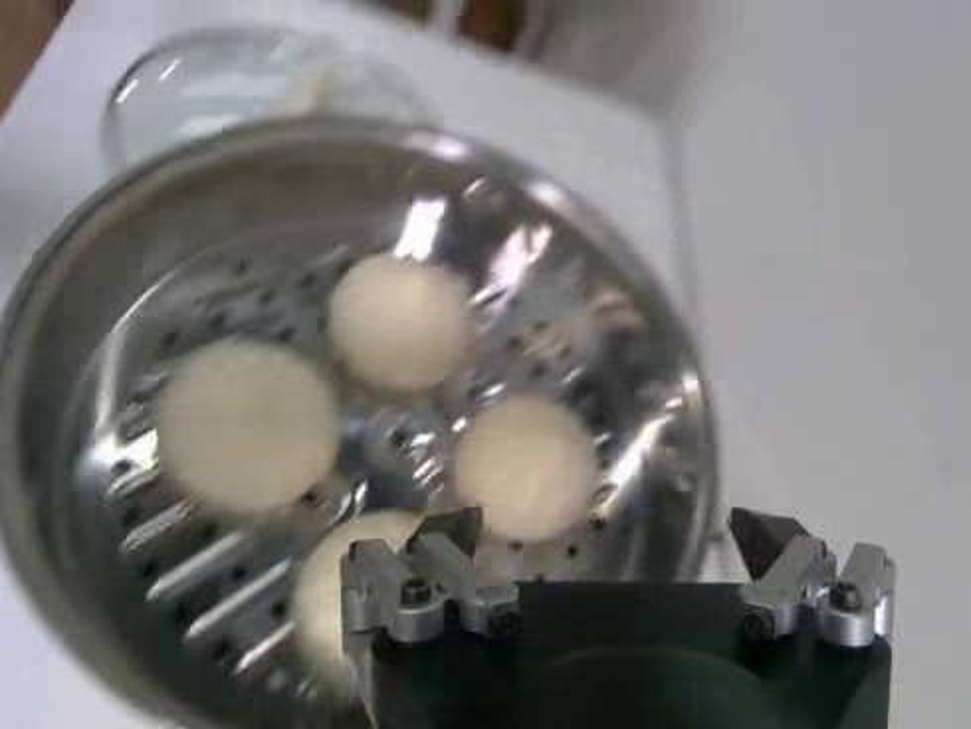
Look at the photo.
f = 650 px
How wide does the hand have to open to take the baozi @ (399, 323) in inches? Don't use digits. Three inches
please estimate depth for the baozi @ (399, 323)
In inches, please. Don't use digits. Thirteen inches
